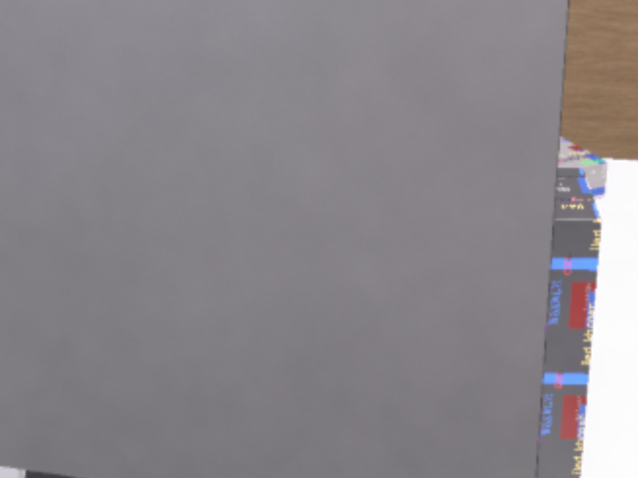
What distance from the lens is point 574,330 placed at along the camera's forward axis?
0.64 meters

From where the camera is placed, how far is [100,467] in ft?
1.45

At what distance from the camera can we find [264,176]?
0.39m

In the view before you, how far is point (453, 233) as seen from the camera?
0.38 m

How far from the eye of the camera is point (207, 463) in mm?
431

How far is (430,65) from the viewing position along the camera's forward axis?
0.36m

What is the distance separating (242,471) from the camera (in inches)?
16.91

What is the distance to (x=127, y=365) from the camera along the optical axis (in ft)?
1.39
